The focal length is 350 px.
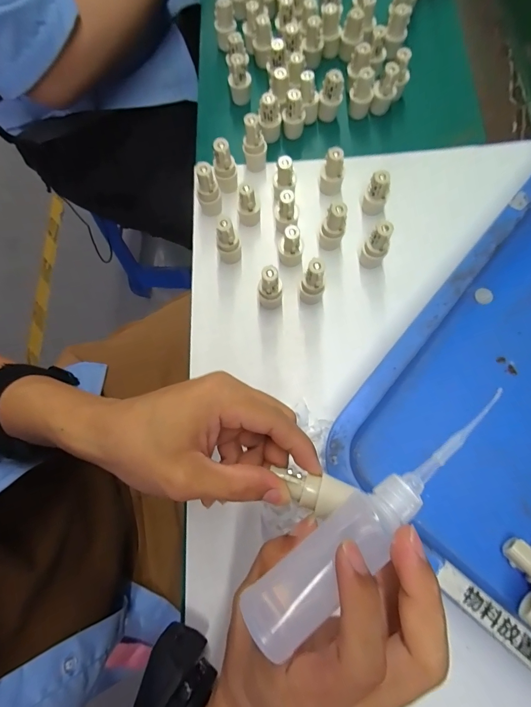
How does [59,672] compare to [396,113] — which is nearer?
[59,672]

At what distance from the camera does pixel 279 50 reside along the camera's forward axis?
35.8cm

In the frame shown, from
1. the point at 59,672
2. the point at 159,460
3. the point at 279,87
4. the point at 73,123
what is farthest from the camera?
the point at 73,123

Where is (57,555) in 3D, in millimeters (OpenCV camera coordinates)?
(-187, 182, 315)

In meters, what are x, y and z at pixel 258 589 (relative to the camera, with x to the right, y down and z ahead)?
(-0.003, 0.110, 0.163)

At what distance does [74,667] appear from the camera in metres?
0.267

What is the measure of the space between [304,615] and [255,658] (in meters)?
0.036

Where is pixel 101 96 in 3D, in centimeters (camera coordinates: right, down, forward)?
(-23.5, -36.8, 50.2)

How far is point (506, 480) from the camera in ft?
0.907

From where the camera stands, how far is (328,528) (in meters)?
0.167

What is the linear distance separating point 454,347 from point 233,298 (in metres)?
0.203

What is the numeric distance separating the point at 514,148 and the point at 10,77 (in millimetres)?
540

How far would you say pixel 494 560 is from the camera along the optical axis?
0.260m

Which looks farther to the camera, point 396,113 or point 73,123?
point 73,123

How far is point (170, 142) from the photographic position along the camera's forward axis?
516mm

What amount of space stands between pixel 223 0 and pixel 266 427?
1.498 ft

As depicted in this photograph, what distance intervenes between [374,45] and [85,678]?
629 mm

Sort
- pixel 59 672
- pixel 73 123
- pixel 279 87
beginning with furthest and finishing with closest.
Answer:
pixel 73 123
pixel 279 87
pixel 59 672

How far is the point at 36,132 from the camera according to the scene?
1.743 ft

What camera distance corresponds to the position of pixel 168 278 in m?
0.993

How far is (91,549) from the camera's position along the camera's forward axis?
1.139 ft

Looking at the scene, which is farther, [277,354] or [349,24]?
[349,24]

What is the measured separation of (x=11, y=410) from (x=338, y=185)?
331 mm
